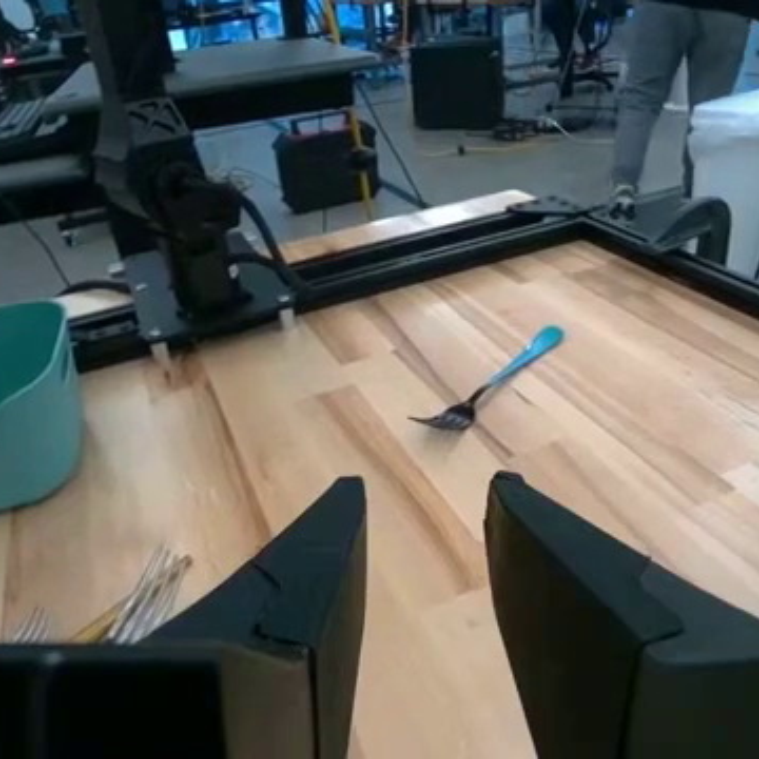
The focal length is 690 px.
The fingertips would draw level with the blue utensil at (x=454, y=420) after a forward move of 30 centimeters.
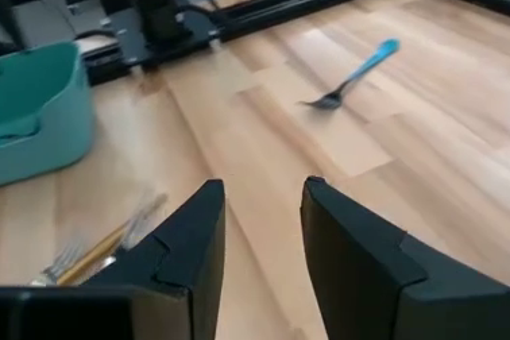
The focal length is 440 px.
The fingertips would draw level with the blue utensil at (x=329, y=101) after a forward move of 31 centimeters.
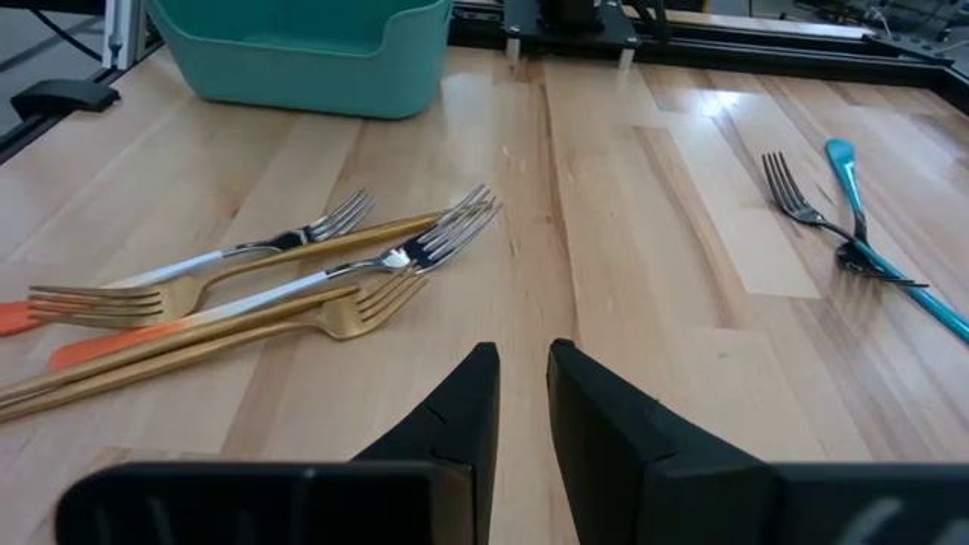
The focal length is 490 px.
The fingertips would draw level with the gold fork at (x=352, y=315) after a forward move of 11 centimeters.
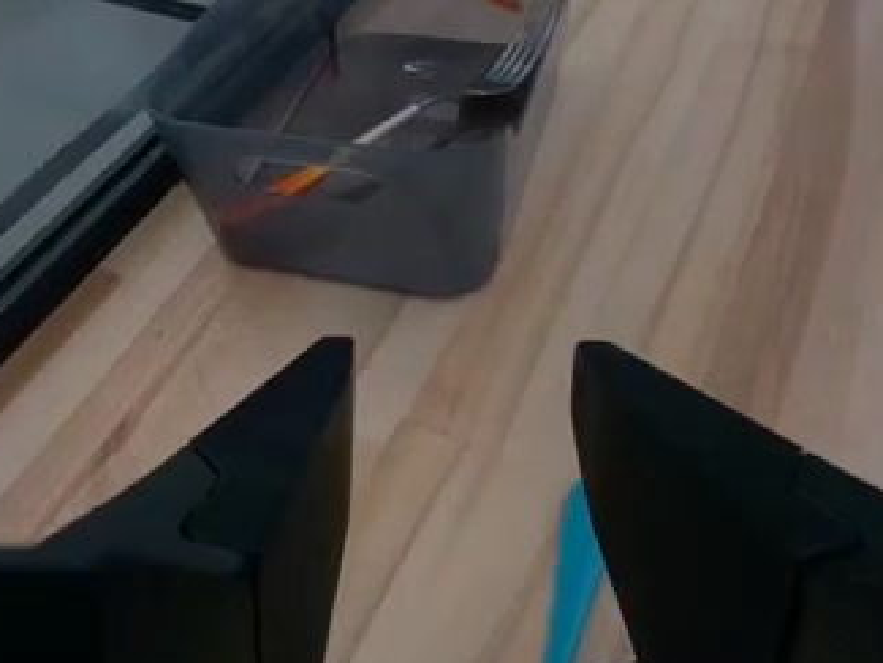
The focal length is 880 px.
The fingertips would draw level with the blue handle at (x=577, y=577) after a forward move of 12 centimeters.
